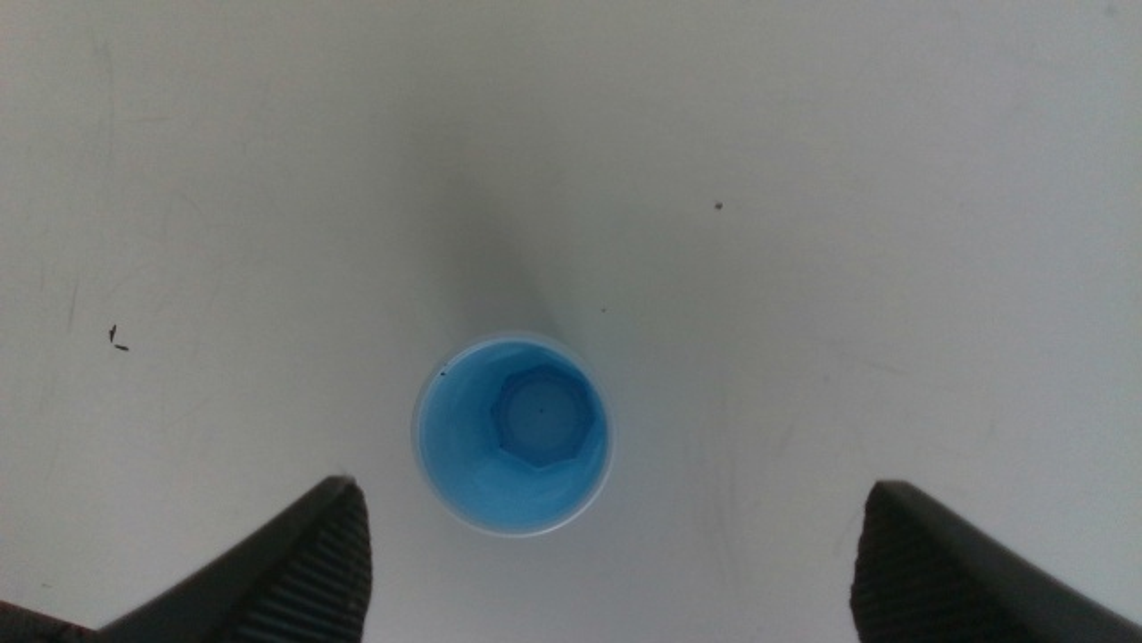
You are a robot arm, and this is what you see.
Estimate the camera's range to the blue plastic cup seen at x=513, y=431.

I'd estimate 13.8in.

